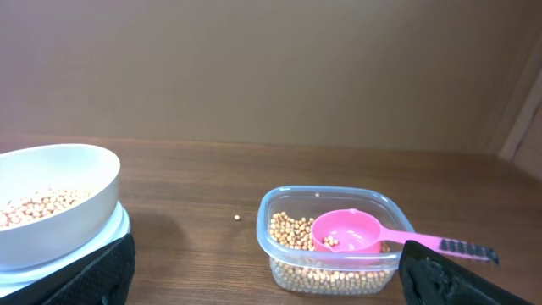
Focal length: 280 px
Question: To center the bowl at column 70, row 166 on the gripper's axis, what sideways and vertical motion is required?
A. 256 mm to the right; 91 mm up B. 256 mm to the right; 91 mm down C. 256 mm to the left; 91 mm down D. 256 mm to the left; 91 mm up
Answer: C.

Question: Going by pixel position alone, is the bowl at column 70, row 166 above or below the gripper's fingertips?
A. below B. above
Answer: B.

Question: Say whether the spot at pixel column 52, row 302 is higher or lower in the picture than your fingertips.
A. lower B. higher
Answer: A.

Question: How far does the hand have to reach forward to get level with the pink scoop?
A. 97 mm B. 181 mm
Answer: B.

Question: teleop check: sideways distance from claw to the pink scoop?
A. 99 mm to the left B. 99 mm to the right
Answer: B.

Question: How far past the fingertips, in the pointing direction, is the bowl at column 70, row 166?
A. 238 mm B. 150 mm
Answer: A.

